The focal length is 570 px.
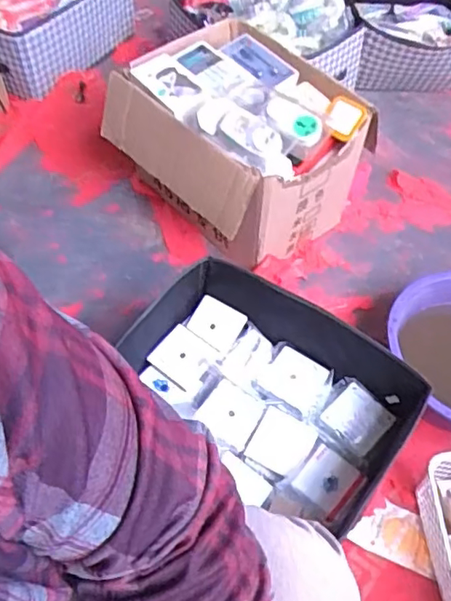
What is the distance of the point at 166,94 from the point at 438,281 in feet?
1.927

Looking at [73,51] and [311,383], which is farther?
[73,51]

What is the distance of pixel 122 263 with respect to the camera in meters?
1.191

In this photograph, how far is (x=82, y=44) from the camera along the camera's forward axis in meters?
1.551

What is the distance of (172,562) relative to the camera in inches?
11.82

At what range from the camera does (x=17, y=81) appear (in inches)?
58.08

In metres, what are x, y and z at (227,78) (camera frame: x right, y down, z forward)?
(0.003, -0.412, 1.084)

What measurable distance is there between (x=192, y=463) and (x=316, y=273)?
34.37 inches

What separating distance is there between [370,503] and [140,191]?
801mm

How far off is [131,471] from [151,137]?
0.861 metres

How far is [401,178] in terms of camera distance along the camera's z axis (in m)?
1.291

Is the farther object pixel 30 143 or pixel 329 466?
pixel 30 143

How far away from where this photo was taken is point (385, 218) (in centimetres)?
124.6

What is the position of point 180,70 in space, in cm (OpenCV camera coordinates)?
(-8.4, -42.5, 108.0)

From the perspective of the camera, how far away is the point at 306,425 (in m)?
0.875

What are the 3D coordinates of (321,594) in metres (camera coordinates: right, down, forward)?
(0.064, 0.193, 0.368)

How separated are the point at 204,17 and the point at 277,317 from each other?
860mm

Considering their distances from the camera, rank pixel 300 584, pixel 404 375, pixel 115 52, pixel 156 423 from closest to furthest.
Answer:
pixel 156 423 < pixel 300 584 < pixel 404 375 < pixel 115 52

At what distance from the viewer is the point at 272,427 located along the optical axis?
875mm

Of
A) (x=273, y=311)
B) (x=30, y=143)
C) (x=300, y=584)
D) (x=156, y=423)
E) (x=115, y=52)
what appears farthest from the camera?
(x=115, y=52)

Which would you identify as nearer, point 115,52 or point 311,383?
point 311,383

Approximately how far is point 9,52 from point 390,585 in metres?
1.407

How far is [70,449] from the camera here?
9.43 inches
